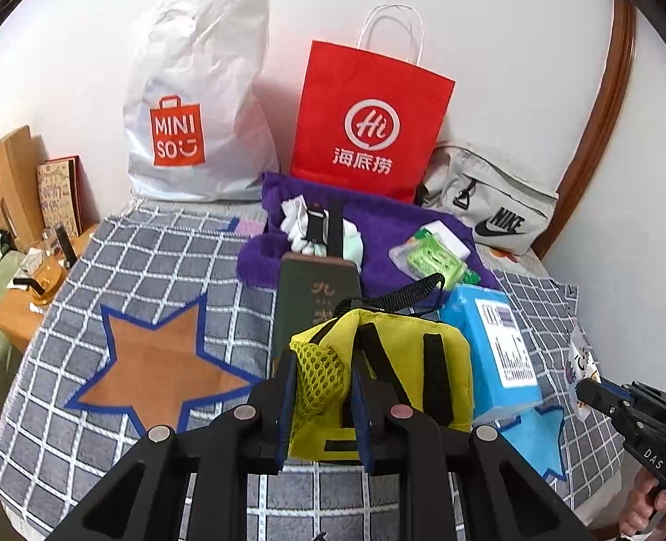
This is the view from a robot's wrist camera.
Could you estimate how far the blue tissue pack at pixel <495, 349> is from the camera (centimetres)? 25.5 cm
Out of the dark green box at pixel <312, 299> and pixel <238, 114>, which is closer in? the dark green box at pixel <312, 299>
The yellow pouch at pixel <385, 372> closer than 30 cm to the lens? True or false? true
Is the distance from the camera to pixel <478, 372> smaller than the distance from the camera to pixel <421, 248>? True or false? true
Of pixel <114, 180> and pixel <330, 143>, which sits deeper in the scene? pixel <114, 180>
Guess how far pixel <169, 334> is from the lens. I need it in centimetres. 24.3 cm
